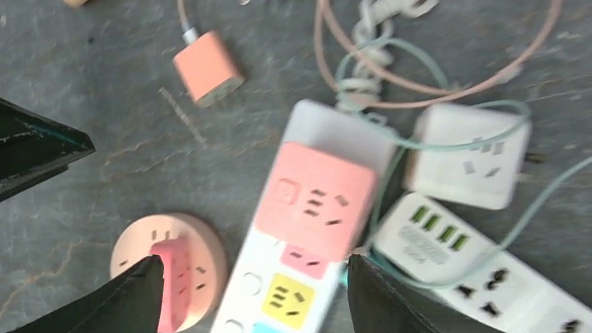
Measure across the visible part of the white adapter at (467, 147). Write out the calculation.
Real size ≈ 5.8 cm
Opposite edges: (457, 202), (476, 107)
Size in the image = √((476 - 457)² + (202 - 107)²) = 97 px
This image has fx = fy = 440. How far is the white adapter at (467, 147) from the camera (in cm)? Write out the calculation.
Distance = focal length · real size / size in the image = 440 · 5.8 / 97 = 26.3 cm
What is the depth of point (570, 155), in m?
0.295
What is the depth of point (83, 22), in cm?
41.2
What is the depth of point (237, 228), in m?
0.374
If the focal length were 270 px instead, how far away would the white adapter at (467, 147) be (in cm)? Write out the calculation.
Distance = focal length · real size / size in the image = 270 · 5.8 / 97 = 16.1 cm
